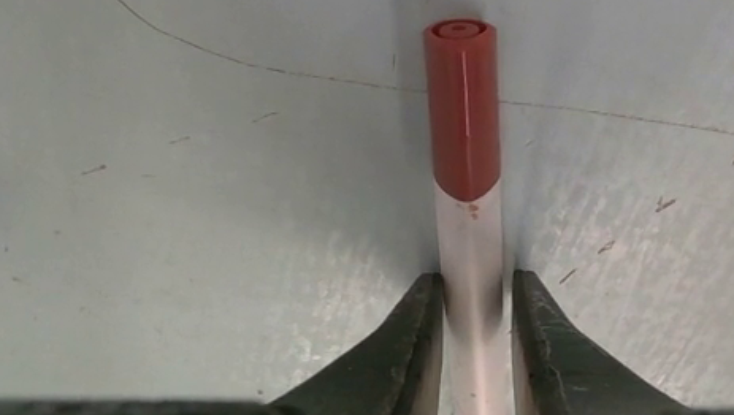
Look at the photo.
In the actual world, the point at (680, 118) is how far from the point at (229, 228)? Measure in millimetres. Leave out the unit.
93
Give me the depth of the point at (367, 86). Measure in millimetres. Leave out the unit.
125
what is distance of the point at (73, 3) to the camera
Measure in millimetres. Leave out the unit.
120
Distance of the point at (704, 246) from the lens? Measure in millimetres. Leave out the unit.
140
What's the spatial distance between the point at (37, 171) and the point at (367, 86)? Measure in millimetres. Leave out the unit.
65
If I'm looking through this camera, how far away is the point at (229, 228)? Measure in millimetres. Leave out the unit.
145
